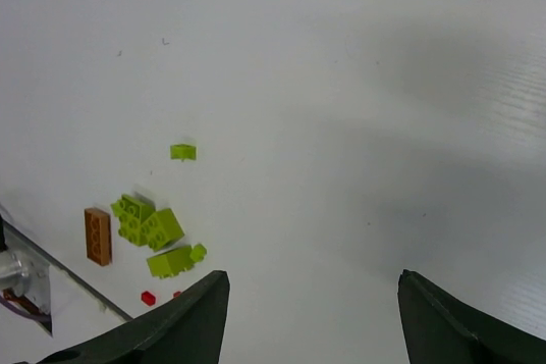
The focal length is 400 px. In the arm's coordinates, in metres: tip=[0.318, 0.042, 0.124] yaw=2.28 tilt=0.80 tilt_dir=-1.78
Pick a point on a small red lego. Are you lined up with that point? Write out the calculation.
Small red lego: at (148, 298)
Spot straight below the gripper: (426, 210)
Error right in the image ≈ -0.307 m
Error up in the image ≈ -0.135 m
Image right, in the arm's axes = (cos(yaw), sin(yaw)) = (cos(2.28), sin(2.28)) = (-0.651, 0.759)
Image up, in the arm's axes = (-sin(yaw), cos(yaw)) = (-0.759, -0.651)
Move = error right · image right + error up · image up = -0.307 · (-0.651, 0.759) + (-0.135) · (-0.759, -0.651) = (0.302, -0.145) m
New position = tip + move = (0.318, 0.042) + (0.302, -0.145) = (0.620, -0.103) m
Distance to move = √(0.302² + (-0.145)²) = 0.335 m
Lined up (within 0.02 m)? 0.335 ≥ 0.02, so no
